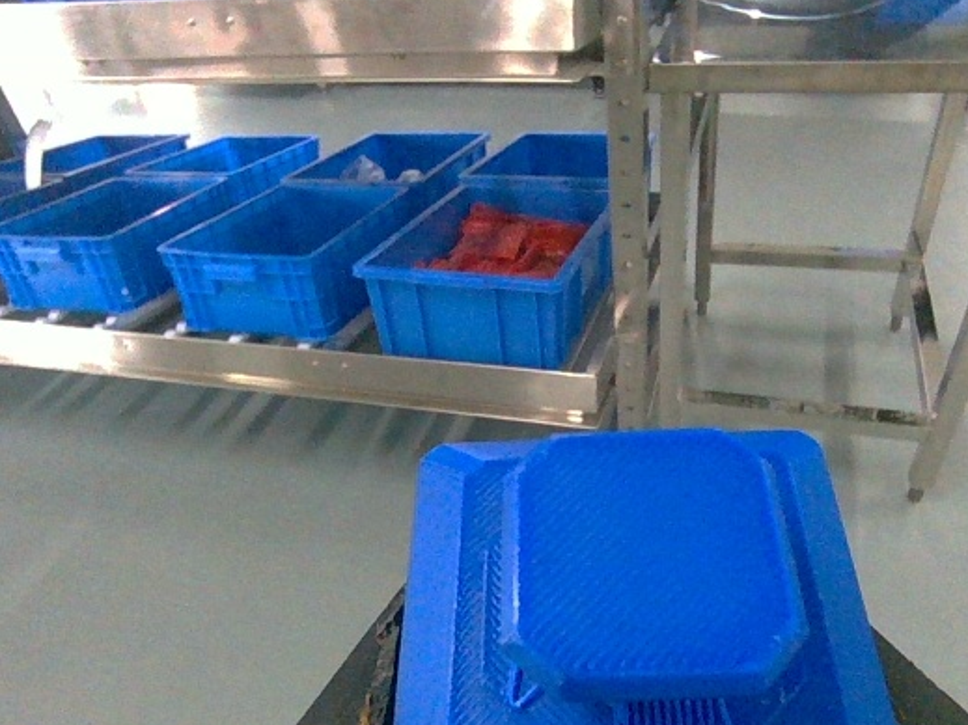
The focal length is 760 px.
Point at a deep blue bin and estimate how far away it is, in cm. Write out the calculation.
Pixel: (463, 317)
Opposite edges: (361, 262), (602, 282)
Apparent size = sqrt((602 - 361)^2 + (282 - 262)^2) = 242 px
Physical size: about 41.4 cm
Distance = focal length * physical size / apparent size = 760 * 41.4 / 242 = 130.0 cm
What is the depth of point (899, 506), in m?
1.416
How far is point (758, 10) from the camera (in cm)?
117.7
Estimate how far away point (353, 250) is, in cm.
139.3
